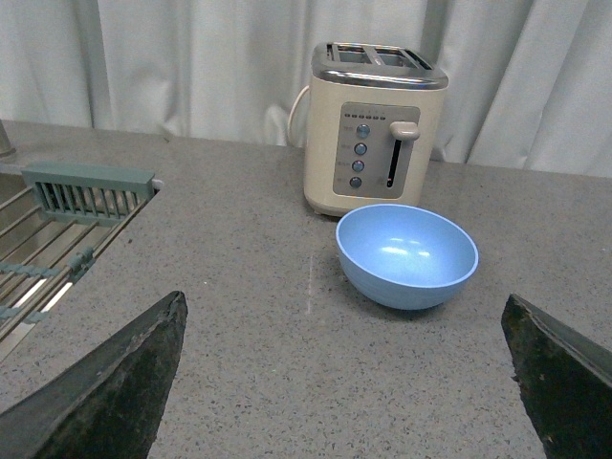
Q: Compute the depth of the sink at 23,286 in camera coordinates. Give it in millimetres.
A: 481 millimetres.
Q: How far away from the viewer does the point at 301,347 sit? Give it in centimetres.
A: 32.3 centimetres.
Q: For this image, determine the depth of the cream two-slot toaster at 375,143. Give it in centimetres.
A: 42.4 centimetres.
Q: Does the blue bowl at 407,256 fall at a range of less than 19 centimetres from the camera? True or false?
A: False.
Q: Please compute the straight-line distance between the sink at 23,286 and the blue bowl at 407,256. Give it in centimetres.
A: 47.7 centimetres.
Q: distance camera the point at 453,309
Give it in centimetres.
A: 37.4 centimetres.
